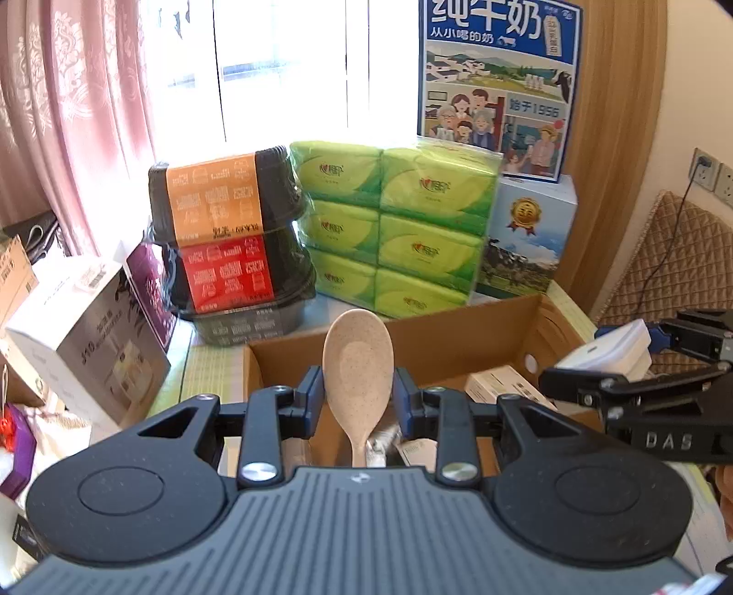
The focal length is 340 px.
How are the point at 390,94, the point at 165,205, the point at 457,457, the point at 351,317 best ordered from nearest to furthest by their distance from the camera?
the point at 457,457
the point at 351,317
the point at 165,205
the point at 390,94

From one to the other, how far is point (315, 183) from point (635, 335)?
39.3 cm

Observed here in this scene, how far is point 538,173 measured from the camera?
16.99 inches

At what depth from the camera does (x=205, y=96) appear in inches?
44.06

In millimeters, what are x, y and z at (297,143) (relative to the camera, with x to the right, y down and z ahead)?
(-82, -191, 411)

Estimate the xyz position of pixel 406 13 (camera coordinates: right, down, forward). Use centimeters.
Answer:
(20.1, -120.0, 110.9)

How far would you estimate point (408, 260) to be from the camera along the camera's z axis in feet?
1.43

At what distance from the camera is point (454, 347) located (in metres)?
0.38

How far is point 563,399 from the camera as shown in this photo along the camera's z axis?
0.15m

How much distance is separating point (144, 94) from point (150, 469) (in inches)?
50.89

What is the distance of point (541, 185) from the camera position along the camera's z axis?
43.1cm

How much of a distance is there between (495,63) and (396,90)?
116.3cm

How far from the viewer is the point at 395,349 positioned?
1.157 ft

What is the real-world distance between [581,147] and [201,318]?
74.3 centimetres

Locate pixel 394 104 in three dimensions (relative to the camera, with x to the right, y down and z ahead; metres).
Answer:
(0.157, -0.839, 1.371)

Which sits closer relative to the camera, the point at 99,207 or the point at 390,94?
the point at 99,207

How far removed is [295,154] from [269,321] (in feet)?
0.73

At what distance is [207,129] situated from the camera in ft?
3.93

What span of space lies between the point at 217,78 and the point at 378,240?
1.19 meters

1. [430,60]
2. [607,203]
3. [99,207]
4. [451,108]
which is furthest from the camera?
[99,207]

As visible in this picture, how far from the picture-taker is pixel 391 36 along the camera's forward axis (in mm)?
1176

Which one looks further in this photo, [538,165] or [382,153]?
[538,165]

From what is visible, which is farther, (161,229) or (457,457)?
(161,229)
